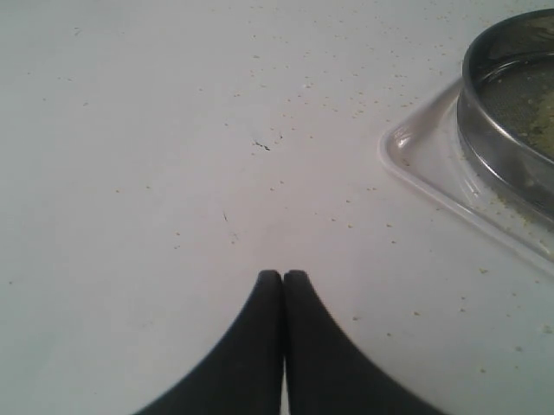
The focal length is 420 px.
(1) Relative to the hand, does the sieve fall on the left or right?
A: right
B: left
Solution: A
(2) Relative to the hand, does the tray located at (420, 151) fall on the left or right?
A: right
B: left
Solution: A
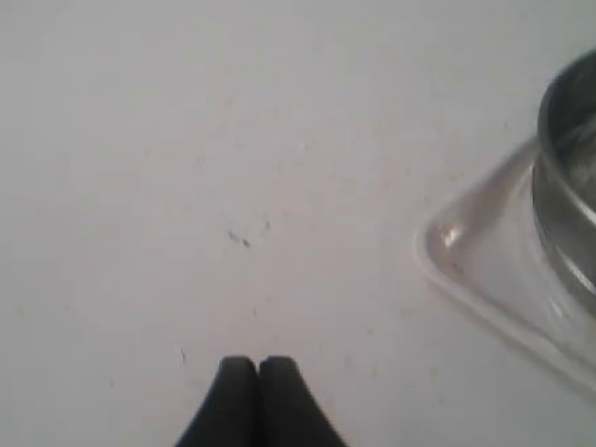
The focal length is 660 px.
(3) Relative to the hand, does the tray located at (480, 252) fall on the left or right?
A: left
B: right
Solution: B
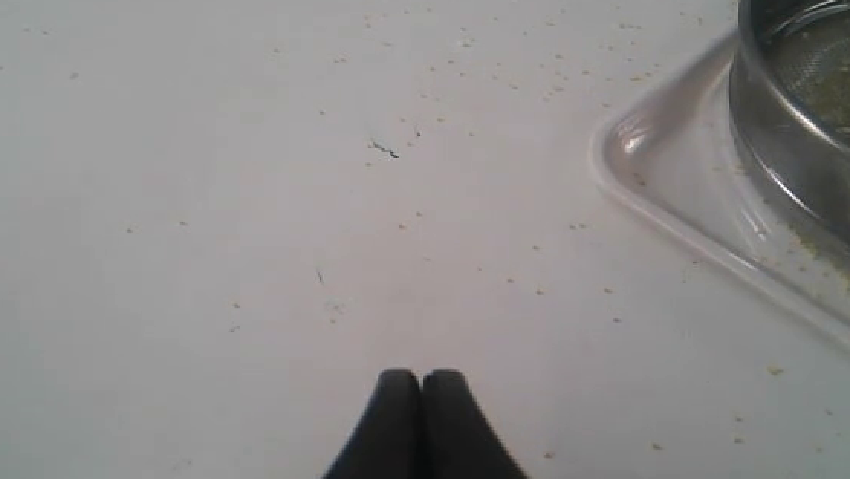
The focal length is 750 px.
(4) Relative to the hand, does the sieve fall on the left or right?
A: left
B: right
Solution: B
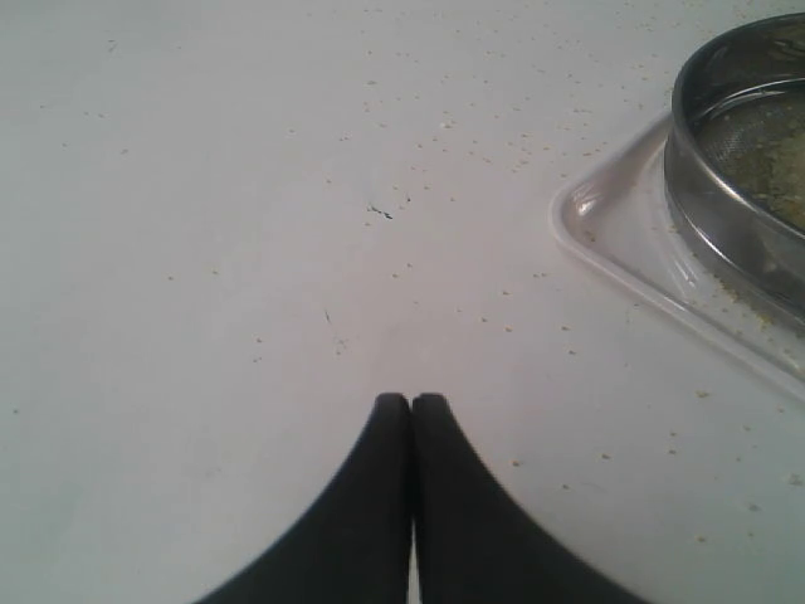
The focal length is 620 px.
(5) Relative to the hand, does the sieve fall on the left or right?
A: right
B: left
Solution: A
